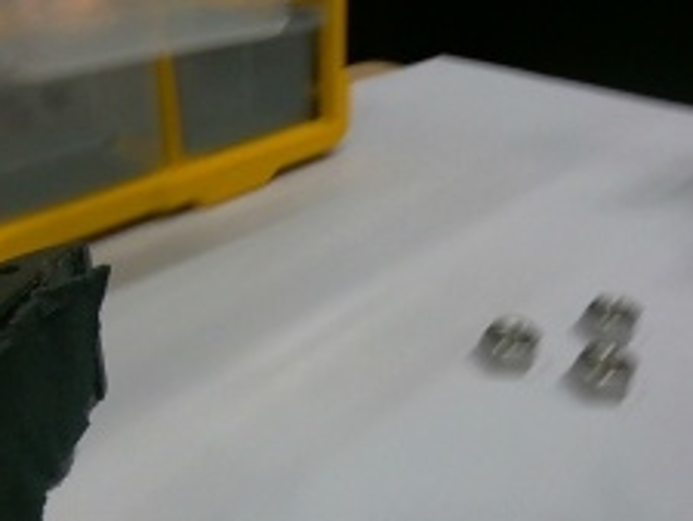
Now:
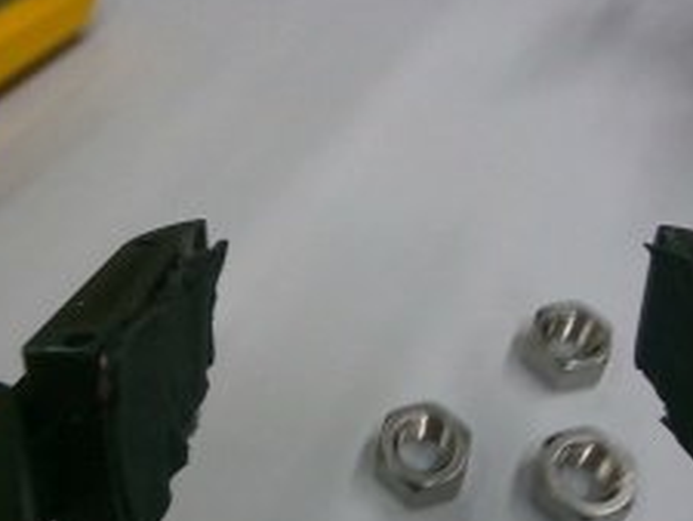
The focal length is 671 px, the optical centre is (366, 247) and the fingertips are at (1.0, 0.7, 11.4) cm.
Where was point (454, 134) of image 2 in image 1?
[564, 226]
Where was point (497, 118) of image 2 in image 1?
[597, 222]
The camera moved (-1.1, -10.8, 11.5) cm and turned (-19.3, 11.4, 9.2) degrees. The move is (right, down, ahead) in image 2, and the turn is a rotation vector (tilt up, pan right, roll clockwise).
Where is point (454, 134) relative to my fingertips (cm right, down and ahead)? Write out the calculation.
Same point in image 1: (564, 226)
Lens distortion: small
Corrected for the turn = (564, 226) rotated by (19.3, -11.4, -9.2) degrees = (409, -29)
Parallax in y = -29 - 134 = -163 px
Pixels from centre = -29 - 247 = -276 px
Depth = (focal length × move down - pixels from centre × move ahead) / parallax = (671 × (-10.8) - (-276) × 11.5) / (-163) = (-7246.8 - (-3174)) / (-163) = -4072.8 / (-163) = 25.0 cm
Right of the camera = (x - centre x) × depth / focal length = (454 - 366) × 25.0 / 671 = 3.3 cm
Down from the camera = (y - centre y) × depth / focal length = (134 - 247) × 25.0 / 671 = -4.2 cm
From the fingertips = (right, down, depth) - fingertips = (3.3, -4.2, 25.0) - (1.0, 0.7, 11.4) = (2.3, -4.9, 13.6) cm
Would closing now pinch that exact spot? no
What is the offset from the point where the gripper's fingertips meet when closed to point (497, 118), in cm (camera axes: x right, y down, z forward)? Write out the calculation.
Same point in image 1: (597, 222)
Lens distortion: small
Corrected for the turn = (597, 222) rotated by (19.3, -11.4, -9.2) degrees = (441, -37)
Parallax in y = -37 - 118 = -155 px
Pixels from centre = -37 - 247 = -284 px
Depth = (focal length × move down - pixels from centre × move ahead) / parallax = (671 × (-10.8) - (-284) × 11.5) / (-155) = (-7246.8 - (-3266)) / (-155) = -3980.8 / (-155) = 25.7 cm
Right of the camera = (x - centre x) × depth / focal length = (497 - 366) × 25.7 / 671 = 5.0 cm
Down from the camera = (y - centre y) × depth / focal length = (118 - 247) × 25.7 / 671 = -4.9 cm
From the fingertips = (right, down, depth) - fingertips = (5.0, -4.9, 25.7) - (1.0, 0.7, 11.4) = (4.0, -5.6, 14.3) cm
Would closing now pinch that exact spot? no
